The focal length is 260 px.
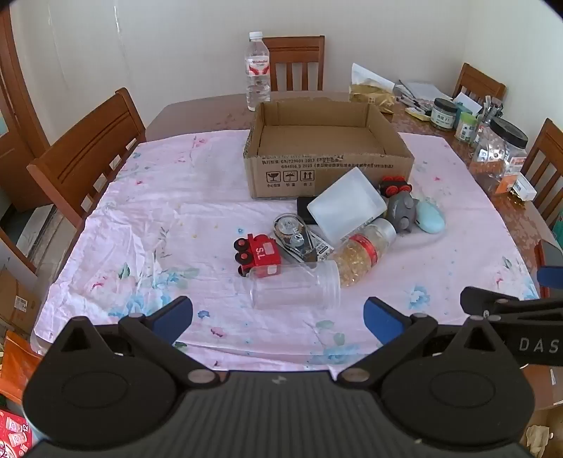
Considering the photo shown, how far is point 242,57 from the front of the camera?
1178 millimetres

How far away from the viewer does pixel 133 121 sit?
626 mm

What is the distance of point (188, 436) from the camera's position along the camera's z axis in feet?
0.125

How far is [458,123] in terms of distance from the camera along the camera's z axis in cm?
56.3

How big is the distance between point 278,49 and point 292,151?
1018 mm

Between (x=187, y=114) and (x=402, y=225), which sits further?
(x=187, y=114)

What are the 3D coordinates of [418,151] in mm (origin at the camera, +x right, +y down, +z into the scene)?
(311, -187, 497)

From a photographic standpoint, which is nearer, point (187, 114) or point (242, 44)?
point (187, 114)

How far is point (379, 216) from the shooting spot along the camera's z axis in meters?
0.339

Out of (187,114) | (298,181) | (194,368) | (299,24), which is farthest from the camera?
(299,24)

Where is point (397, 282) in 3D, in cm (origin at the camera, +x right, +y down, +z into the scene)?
(14.8, 5.6, 29.7)

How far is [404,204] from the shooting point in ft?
1.059

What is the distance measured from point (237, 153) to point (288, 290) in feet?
1.061

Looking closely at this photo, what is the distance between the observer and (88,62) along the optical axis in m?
1.016

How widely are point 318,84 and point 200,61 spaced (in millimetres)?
671

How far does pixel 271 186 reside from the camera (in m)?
0.381

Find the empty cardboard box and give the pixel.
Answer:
[327,155]

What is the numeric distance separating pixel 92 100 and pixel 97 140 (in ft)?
4.006
